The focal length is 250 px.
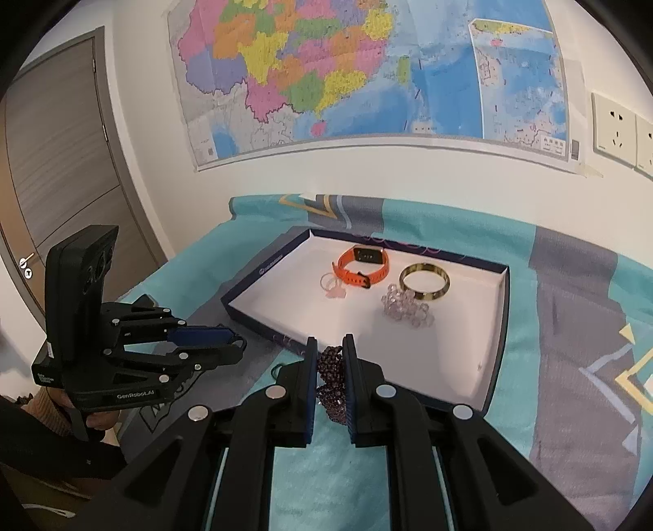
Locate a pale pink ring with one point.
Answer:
[331,283]

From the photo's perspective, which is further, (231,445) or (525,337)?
(525,337)

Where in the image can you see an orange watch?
[361, 268]

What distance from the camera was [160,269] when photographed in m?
0.462

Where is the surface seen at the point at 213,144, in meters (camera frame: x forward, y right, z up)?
(0.569, -0.319, 0.384)

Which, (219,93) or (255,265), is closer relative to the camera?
(255,265)

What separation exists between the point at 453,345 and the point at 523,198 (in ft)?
0.820

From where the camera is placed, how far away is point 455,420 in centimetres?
6.1

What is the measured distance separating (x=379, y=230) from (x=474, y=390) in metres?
0.317

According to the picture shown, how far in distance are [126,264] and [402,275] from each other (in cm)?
147.7

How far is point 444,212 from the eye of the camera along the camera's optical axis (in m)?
0.348

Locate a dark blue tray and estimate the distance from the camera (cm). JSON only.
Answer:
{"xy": [259, 326], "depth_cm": 25.2}

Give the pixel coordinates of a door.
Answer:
[61,163]

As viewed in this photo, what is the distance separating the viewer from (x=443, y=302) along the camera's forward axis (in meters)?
0.258

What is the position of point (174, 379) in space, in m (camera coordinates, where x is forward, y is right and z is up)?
(0.135, -0.102, -0.064)

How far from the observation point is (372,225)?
433 mm

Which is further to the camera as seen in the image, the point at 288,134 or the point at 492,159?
the point at 288,134

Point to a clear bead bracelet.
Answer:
(406, 311)

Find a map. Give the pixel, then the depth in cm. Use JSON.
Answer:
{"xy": [367, 70], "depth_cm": 27.7}

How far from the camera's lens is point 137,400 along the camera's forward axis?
0.358 feet

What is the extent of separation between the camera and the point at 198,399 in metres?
0.215

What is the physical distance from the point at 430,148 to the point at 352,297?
0.252 m

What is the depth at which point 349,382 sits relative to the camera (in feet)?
0.285
